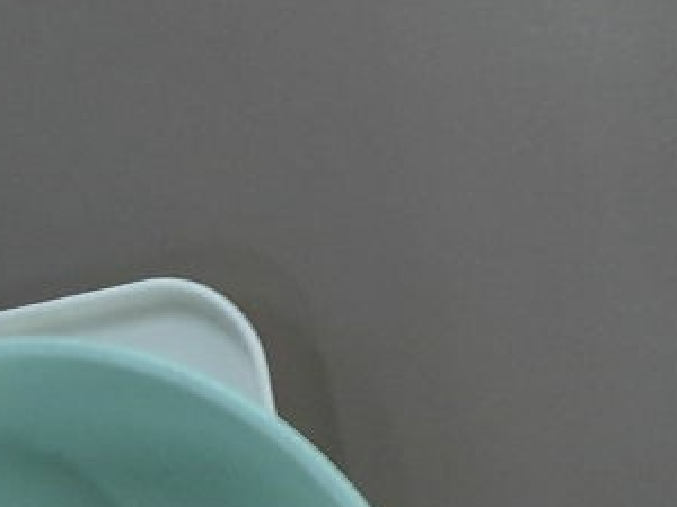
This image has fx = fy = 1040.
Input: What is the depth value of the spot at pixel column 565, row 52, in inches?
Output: 13.1in
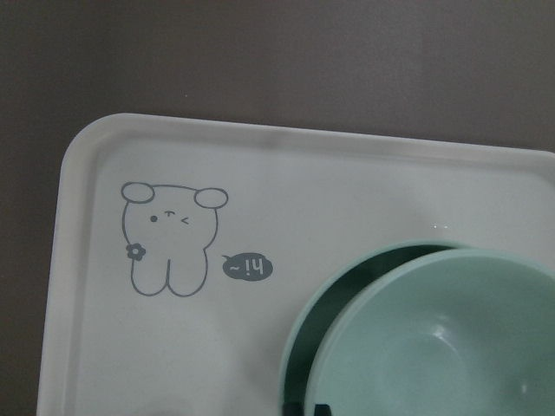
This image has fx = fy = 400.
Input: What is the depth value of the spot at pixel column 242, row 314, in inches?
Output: 9.0in
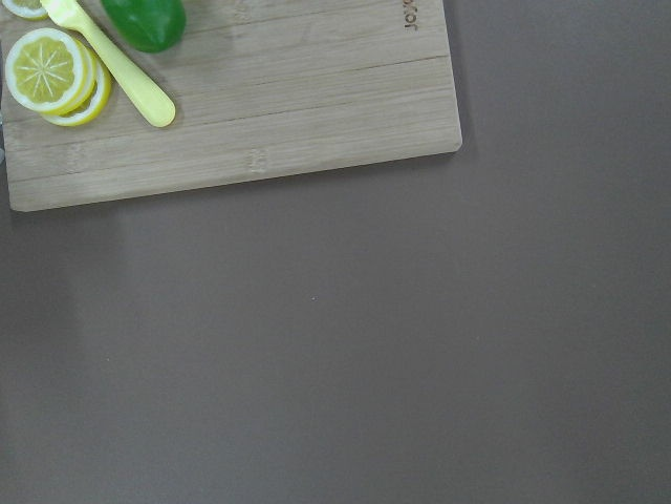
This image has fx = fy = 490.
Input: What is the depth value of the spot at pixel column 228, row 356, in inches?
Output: 14.0in
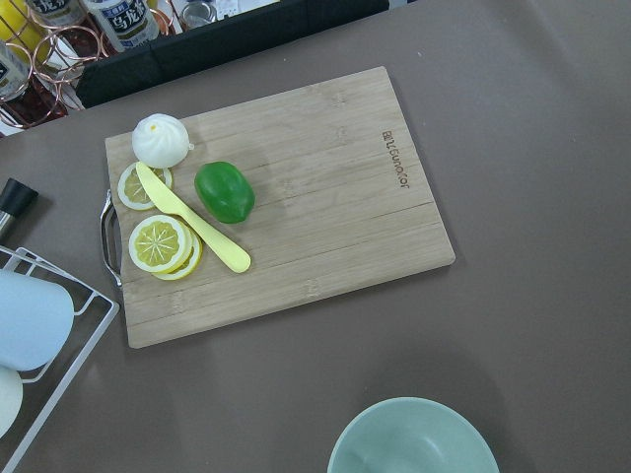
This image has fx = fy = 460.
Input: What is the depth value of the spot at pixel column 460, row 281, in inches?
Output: 17.8in
